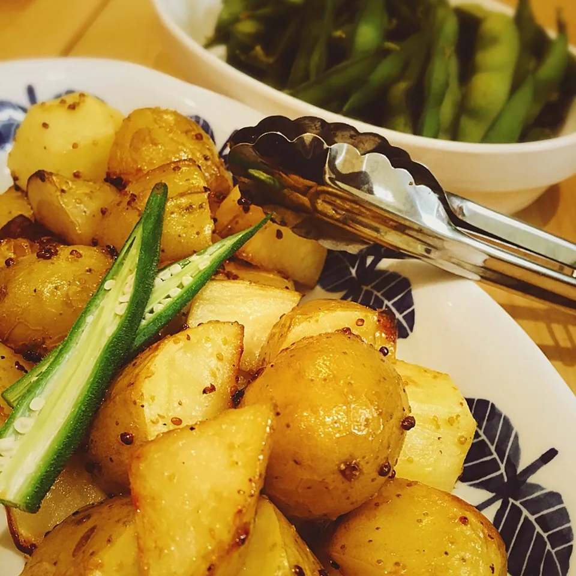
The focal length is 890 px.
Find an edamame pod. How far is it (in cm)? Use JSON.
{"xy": [489, 77], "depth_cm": 33.4}
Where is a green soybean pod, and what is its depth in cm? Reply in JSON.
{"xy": [438, 69], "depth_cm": 33.1}
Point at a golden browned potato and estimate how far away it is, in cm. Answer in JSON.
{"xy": [330, 424], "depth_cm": 19.6}
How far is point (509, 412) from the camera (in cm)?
22.9
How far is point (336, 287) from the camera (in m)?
0.26
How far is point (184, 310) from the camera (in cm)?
23.2
